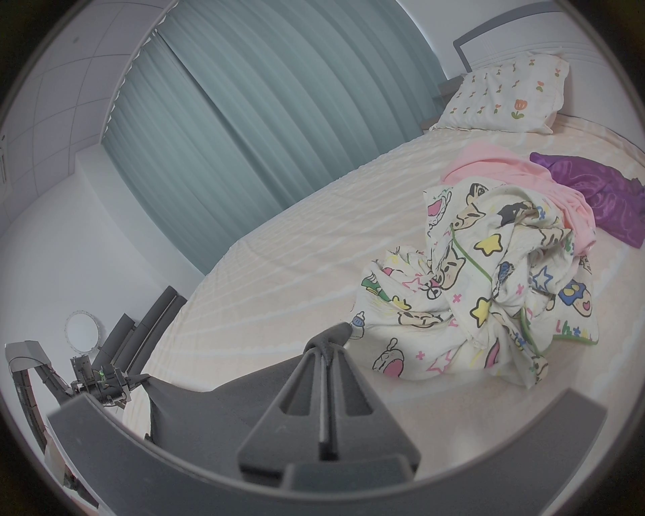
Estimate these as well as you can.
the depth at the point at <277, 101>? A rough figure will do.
approx. 97 cm

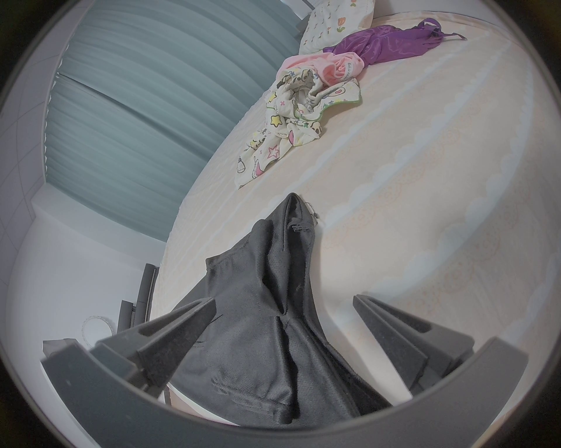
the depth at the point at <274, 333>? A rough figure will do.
approx. 11 cm

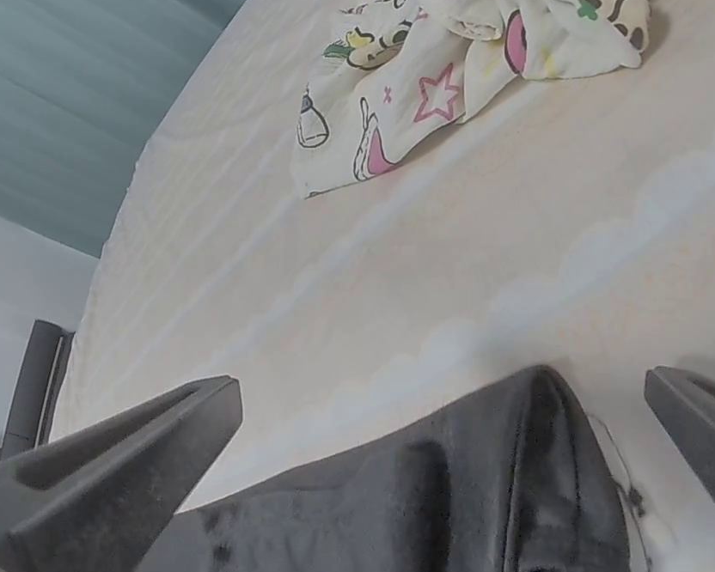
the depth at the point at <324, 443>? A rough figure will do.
approx. 19 cm

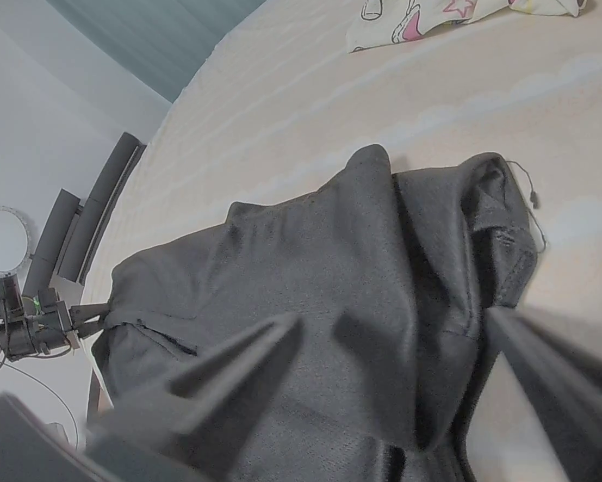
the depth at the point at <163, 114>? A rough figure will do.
approx. 238 cm

